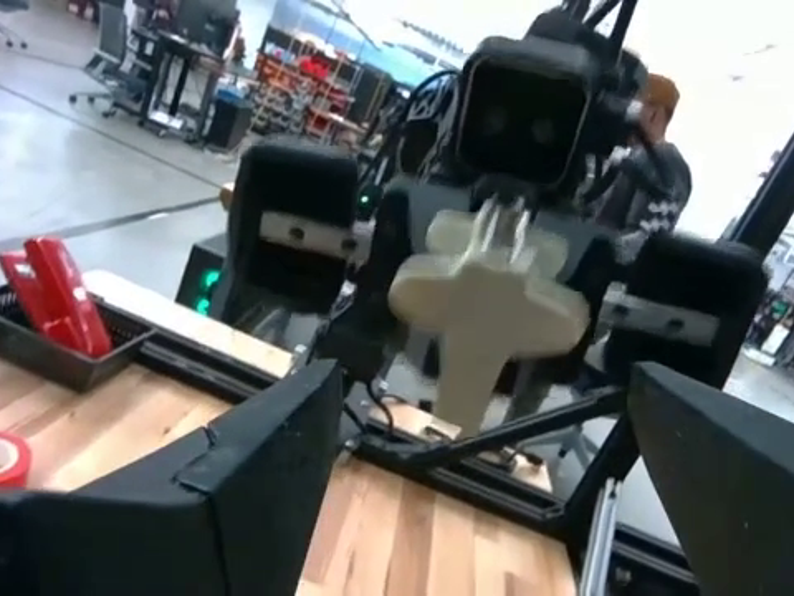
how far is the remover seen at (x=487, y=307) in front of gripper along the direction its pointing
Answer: About 1.0cm, forward only.
